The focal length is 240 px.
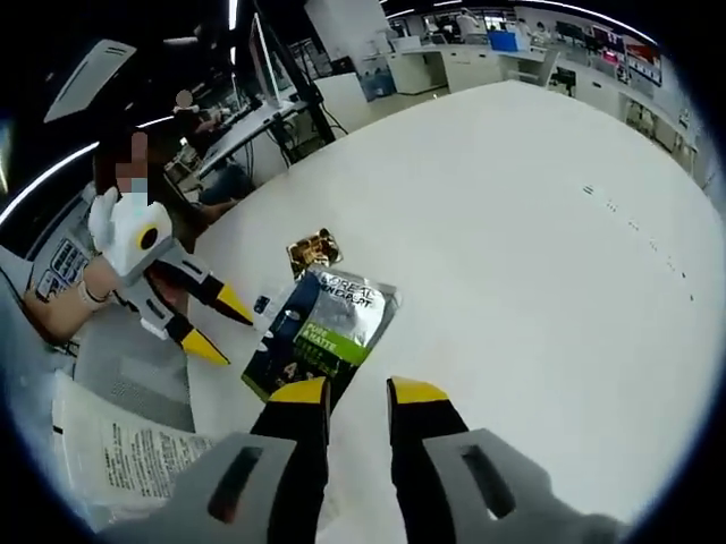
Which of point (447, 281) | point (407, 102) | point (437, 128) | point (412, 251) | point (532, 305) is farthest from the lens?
point (407, 102)

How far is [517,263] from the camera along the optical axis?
190 millimetres

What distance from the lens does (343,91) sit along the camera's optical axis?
5.246 feet

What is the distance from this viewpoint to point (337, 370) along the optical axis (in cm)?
19.1

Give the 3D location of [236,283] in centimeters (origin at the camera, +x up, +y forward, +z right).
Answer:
(-1.7, 31.1, -17.8)

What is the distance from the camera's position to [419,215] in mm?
266

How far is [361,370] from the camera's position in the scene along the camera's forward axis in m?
0.19

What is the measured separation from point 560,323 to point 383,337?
156 mm

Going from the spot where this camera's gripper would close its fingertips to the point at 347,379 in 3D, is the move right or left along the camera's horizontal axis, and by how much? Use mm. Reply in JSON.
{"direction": "left", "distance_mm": 22}

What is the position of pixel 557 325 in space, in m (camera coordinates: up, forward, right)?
(-0.044, 0.144, 0.162)

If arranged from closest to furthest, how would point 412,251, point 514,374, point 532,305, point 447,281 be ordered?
1. point 514,374
2. point 532,305
3. point 447,281
4. point 412,251

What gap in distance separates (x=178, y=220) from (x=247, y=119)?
1.255ft

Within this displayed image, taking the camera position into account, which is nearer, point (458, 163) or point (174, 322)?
point (174, 322)

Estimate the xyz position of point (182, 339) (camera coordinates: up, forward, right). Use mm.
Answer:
(-62, 168, -163)

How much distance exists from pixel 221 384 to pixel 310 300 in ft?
0.48

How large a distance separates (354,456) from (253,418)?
0.11 meters

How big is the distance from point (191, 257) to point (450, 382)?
0.897 feet

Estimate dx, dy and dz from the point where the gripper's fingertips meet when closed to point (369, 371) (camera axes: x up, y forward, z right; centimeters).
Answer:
(-2.5, 5.6, -0.4)

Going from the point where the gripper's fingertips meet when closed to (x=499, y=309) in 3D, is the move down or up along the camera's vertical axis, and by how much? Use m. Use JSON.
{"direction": "up", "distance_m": 0.024}

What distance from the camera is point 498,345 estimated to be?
0.16 metres

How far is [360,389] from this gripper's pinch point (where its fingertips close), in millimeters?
64

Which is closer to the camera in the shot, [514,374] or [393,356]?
[514,374]

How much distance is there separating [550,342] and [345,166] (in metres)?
0.40

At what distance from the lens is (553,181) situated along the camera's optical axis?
0.23 m

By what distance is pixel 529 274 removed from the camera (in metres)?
0.18

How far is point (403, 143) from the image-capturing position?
0.39 meters

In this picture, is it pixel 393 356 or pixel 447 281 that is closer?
pixel 393 356
